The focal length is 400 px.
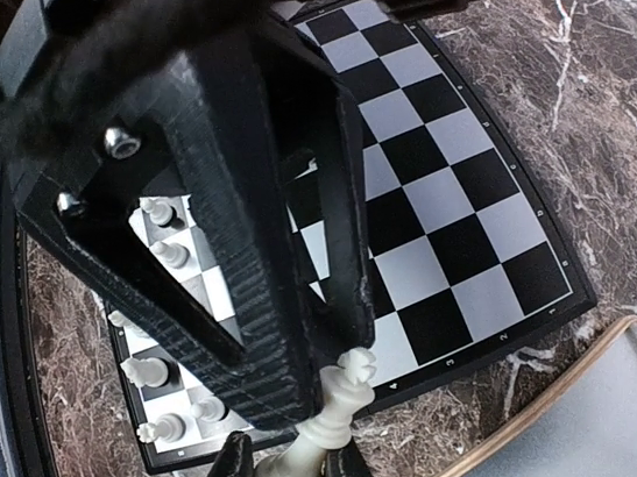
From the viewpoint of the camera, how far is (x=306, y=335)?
0.235 ft

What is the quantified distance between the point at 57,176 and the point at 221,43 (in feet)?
0.138

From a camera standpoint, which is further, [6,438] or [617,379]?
[6,438]

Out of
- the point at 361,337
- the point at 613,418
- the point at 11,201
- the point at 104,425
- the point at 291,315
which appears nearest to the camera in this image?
the point at 291,315

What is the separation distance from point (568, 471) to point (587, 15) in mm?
345

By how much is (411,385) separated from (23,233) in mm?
341

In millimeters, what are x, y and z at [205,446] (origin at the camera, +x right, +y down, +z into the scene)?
(-63, 118, 200)

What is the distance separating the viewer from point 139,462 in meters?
0.217

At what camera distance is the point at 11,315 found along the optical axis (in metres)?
0.270

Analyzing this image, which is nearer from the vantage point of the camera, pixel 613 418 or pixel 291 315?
pixel 291 315

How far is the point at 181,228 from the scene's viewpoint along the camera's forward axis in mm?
242

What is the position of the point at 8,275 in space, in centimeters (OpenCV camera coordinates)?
(-27.8, 3.2, 28.3)

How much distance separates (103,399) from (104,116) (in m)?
0.248

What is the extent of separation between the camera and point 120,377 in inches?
8.70

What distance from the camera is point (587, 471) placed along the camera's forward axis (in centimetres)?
16.9

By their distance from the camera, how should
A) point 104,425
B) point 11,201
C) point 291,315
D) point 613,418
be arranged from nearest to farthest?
point 291,315, point 613,418, point 104,425, point 11,201

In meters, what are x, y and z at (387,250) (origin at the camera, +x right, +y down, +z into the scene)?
(0.037, 0.007, 0.215)

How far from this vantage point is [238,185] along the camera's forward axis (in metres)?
0.061

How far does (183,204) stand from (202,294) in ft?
0.204

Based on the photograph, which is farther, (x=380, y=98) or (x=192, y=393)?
(x=380, y=98)

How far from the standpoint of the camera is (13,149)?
0.064 m

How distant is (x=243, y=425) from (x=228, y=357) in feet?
0.486

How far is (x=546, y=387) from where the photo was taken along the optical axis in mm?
191
